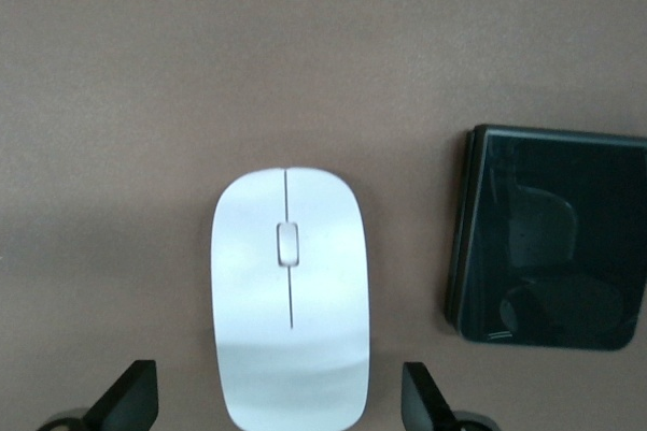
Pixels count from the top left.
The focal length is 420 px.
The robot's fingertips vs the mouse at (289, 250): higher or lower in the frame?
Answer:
lower
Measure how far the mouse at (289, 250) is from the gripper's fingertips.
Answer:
2.3 in
